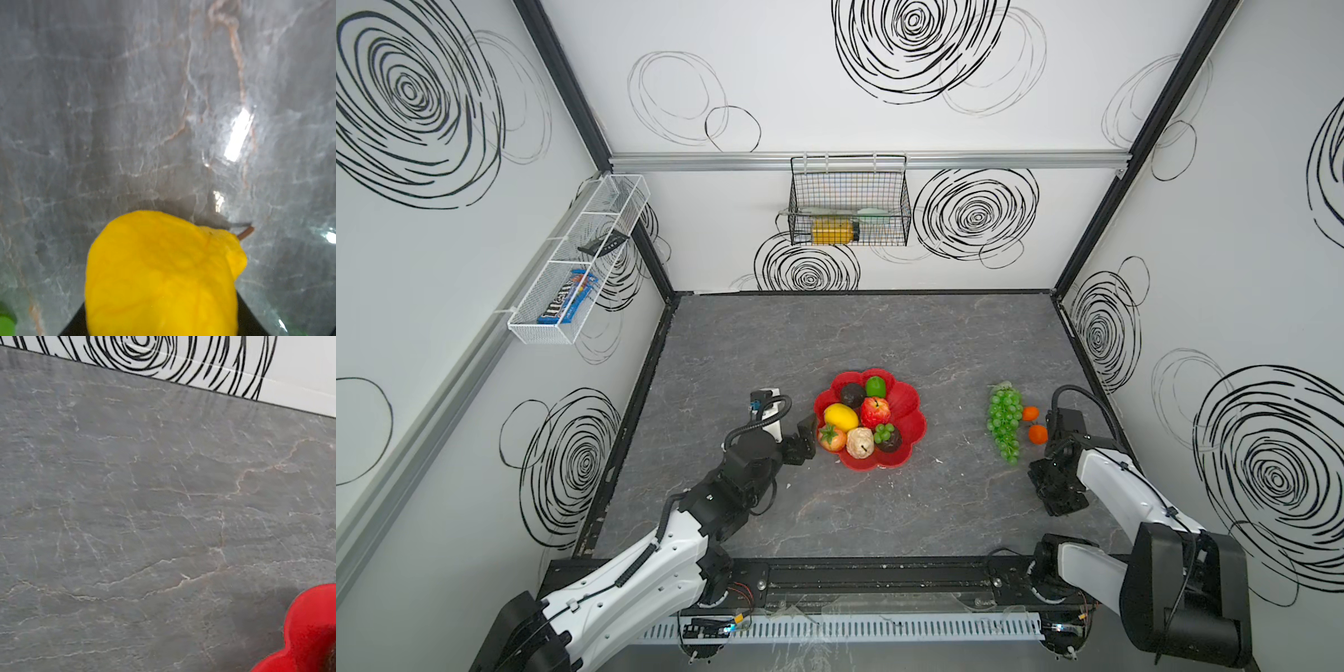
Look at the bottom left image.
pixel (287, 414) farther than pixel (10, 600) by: 0.24 meters
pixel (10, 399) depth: 0.47 meters
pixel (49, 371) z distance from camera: 0.52 meters
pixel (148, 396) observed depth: 0.52 meters
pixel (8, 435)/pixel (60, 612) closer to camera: pixel (60, 612)
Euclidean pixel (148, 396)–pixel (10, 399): 0.13 meters
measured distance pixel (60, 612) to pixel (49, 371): 0.28 meters
